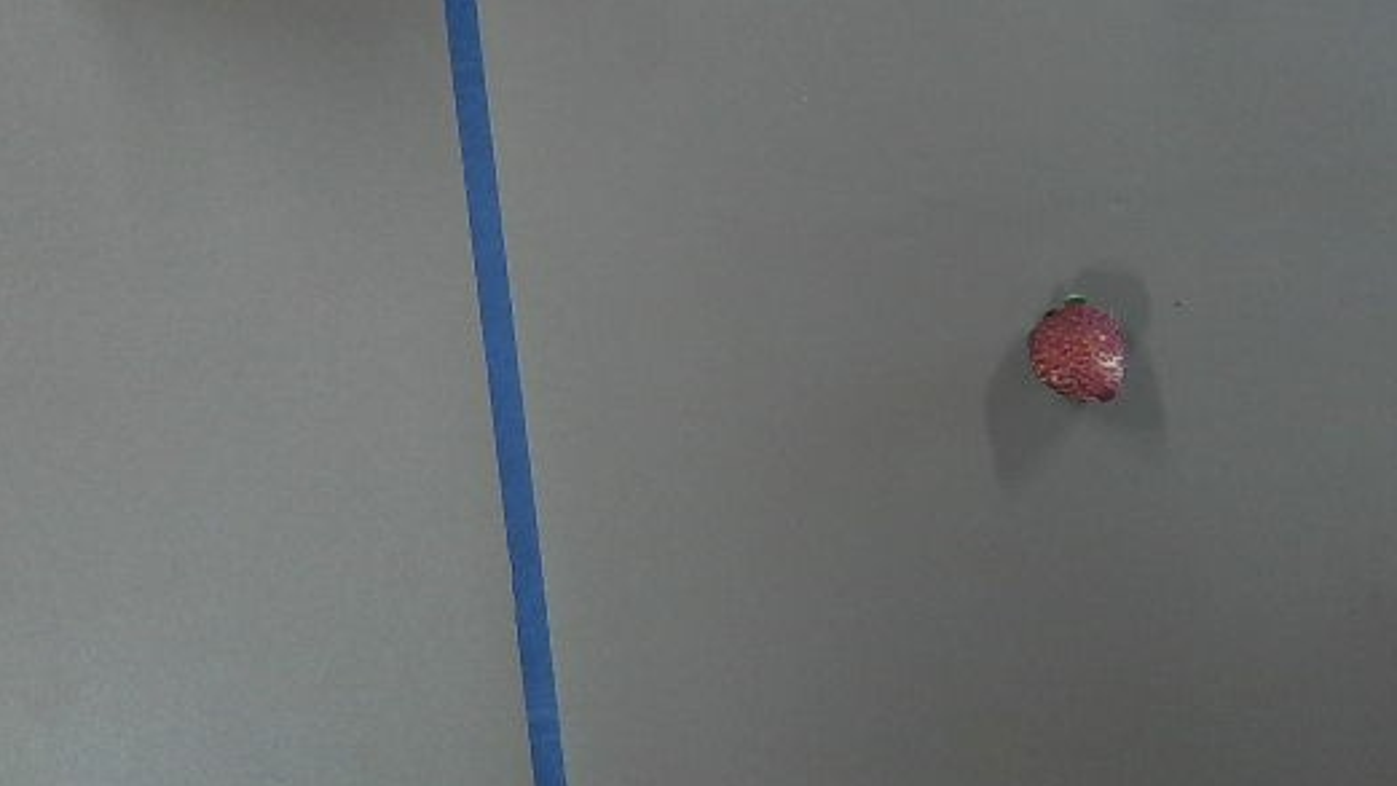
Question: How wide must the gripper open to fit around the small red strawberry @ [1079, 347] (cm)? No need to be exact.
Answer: Something like 3cm.

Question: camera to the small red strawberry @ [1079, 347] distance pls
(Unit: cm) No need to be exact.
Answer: It's roughly 39cm from the lens.

